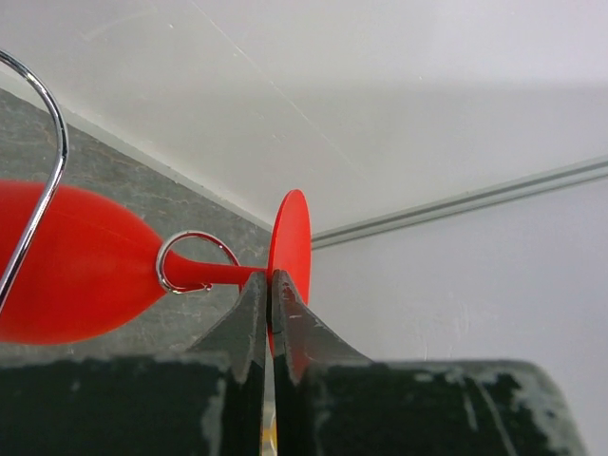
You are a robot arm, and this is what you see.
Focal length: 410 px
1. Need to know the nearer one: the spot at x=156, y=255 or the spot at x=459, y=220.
the spot at x=156, y=255
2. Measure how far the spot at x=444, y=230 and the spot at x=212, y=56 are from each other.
55.7 centimetres
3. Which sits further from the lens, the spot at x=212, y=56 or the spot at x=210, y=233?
the spot at x=210, y=233
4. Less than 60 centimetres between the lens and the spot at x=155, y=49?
yes
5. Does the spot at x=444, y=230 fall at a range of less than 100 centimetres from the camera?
yes
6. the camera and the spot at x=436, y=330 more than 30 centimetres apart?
yes
